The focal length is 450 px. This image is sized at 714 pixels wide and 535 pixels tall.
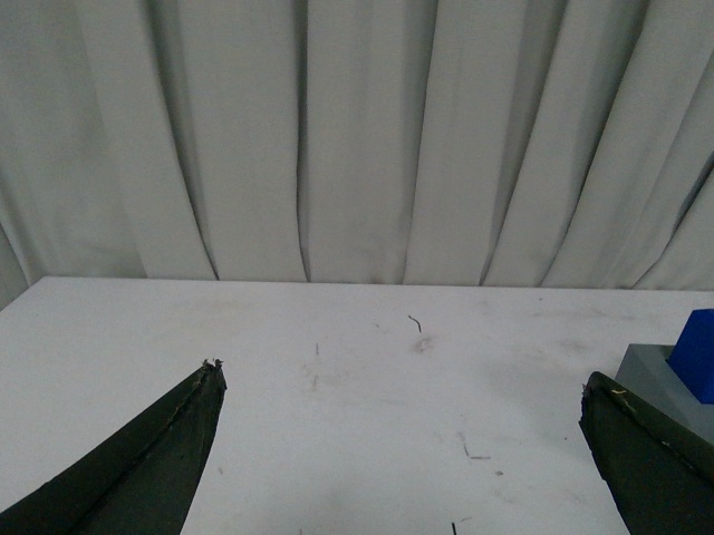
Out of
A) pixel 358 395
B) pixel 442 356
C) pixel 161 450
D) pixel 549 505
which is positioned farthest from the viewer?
pixel 442 356

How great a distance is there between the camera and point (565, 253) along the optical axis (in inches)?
23.11

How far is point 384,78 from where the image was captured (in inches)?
17.47

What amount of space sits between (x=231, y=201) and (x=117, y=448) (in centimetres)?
48.6

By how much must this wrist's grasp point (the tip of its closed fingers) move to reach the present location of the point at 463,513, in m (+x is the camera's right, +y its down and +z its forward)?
(0.074, 0.165, 0.242)

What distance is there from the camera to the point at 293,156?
494mm

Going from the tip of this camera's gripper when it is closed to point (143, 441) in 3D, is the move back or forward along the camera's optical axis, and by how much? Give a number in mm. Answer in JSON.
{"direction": "back", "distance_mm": 29}

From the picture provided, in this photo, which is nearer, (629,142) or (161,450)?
(161,450)

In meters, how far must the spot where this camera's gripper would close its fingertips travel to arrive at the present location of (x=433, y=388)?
0.37

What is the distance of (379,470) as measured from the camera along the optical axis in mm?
374

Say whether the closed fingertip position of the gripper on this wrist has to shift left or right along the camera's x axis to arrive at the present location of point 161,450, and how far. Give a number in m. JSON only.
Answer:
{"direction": "left", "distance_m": 0.042}

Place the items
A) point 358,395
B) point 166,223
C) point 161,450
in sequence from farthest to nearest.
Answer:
point 166,223 > point 358,395 > point 161,450

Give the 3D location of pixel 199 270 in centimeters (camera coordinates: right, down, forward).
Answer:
(-21.2, -0.5, 60.0)

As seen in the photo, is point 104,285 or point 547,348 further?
point 104,285

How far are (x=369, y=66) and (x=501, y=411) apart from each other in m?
0.36

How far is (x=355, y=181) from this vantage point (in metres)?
0.51

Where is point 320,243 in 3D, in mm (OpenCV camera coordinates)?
(-46, -39, 573)

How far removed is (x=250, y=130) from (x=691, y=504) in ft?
1.57

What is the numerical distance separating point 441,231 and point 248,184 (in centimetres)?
24.0

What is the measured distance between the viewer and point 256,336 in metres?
0.52

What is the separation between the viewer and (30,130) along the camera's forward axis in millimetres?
487

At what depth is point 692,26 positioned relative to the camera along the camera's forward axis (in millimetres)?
415

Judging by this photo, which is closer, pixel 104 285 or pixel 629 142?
pixel 629 142

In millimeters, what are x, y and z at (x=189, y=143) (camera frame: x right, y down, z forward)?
(-187, -146, 496)

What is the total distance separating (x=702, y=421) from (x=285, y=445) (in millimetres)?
331

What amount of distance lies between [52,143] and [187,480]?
0.55m

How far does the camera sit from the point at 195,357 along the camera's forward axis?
48.6 centimetres
